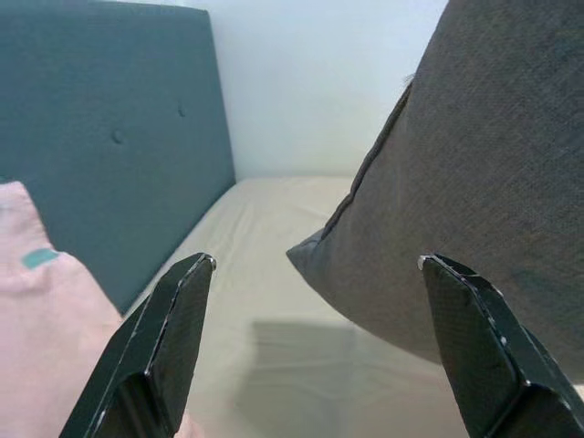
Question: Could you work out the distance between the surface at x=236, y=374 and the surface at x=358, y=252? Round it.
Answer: about 0.32 metres

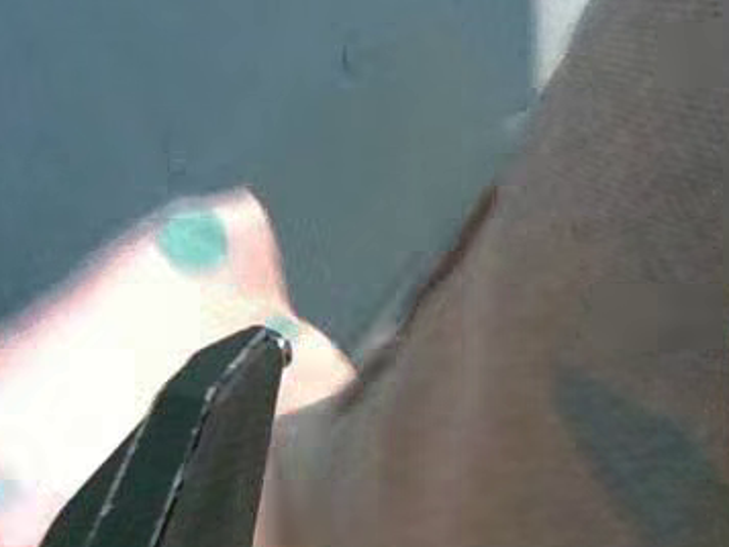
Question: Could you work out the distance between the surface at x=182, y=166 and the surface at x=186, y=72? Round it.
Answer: about 0.06 metres

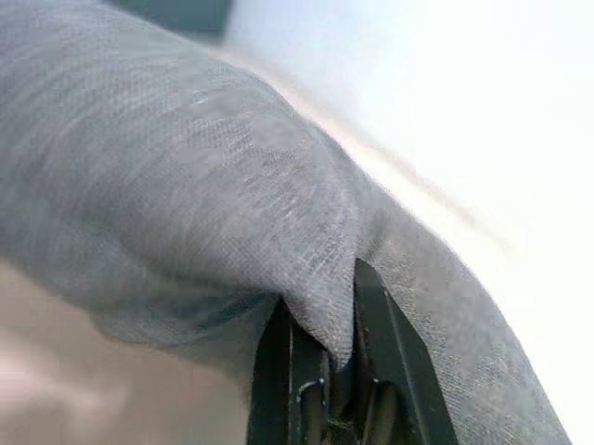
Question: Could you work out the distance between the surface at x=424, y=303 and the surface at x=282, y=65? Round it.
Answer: about 0.81 metres

